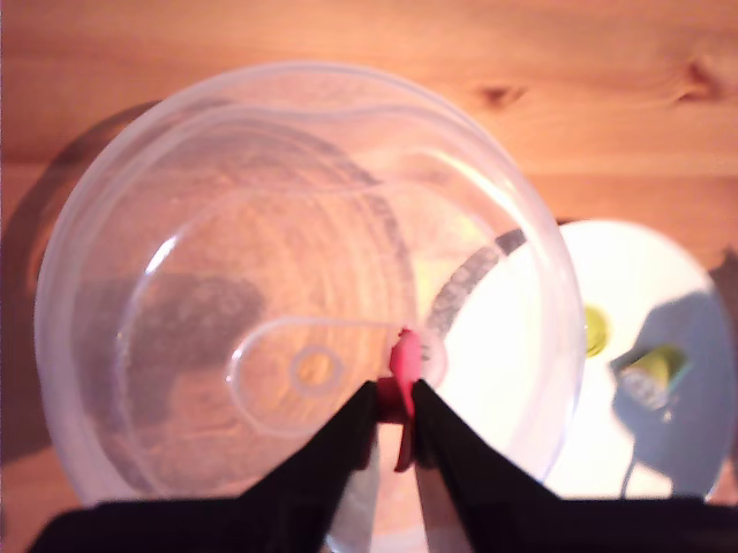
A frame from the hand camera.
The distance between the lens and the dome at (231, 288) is 24.7 cm.
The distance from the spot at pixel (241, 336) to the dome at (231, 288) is 2.4 cm.
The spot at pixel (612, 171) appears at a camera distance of 31.7 cm.
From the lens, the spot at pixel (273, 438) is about 25.6 cm away.
